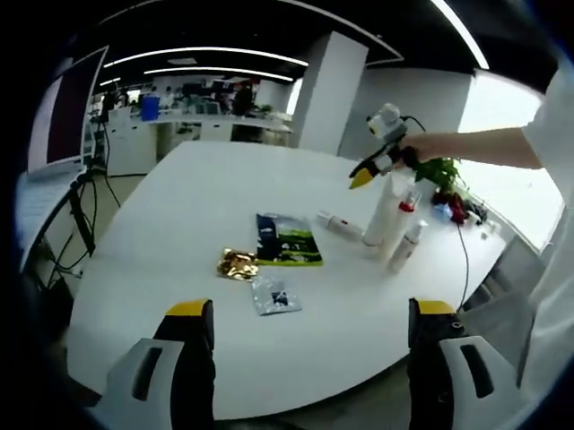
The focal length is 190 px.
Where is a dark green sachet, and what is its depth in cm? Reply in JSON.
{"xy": [285, 242], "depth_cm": 36.0}
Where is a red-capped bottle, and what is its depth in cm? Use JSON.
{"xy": [401, 222], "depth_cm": 35.0}
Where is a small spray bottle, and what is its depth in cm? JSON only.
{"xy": [406, 246], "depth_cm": 32.6}
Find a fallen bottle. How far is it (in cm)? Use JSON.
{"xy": [338, 224], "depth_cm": 42.4}
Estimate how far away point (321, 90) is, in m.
2.27
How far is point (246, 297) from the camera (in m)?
0.24
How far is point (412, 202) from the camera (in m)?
0.34
